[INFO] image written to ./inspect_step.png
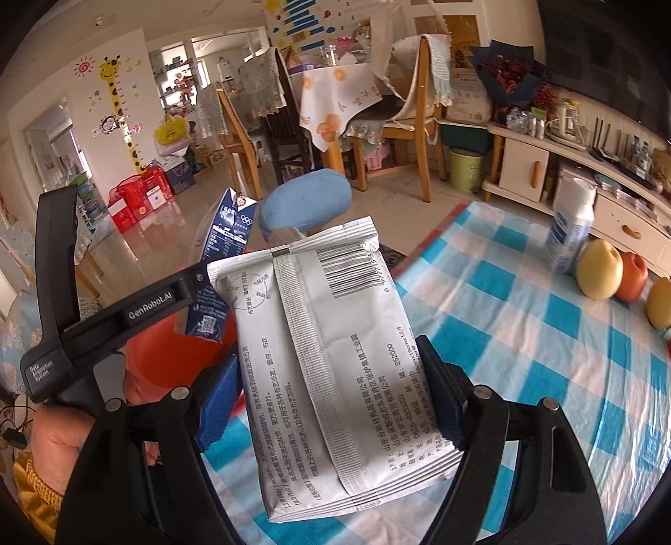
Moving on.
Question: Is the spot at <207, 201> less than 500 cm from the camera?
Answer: yes

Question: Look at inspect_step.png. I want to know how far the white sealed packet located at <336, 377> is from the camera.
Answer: approximately 8.8 cm

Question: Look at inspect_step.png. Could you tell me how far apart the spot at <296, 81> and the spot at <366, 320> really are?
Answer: approximately 128.4 cm

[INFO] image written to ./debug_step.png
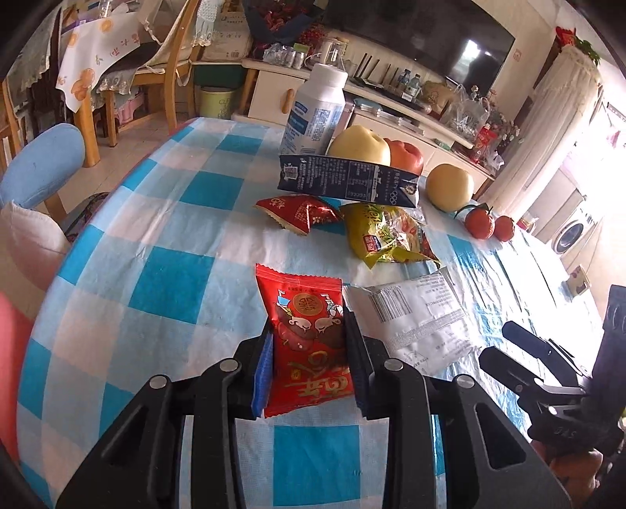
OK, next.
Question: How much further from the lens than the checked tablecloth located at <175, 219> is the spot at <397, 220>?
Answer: approximately 5.2 cm

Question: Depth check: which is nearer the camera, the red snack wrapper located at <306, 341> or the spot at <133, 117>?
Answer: the red snack wrapper located at <306, 341>

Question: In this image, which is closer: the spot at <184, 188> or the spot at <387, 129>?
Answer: the spot at <184, 188>

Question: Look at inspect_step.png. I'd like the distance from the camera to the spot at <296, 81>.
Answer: approximately 96.6 cm

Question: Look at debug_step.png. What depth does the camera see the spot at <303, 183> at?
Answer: approximately 20.8 cm

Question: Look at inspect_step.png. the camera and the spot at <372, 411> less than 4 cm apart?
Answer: no

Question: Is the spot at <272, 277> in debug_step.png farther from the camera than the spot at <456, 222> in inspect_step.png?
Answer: no

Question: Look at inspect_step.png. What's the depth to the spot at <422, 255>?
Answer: approximately 32.6 cm

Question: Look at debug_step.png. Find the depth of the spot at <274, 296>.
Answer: approximately 11.5 cm

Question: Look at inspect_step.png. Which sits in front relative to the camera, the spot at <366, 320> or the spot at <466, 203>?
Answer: the spot at <366, 320>

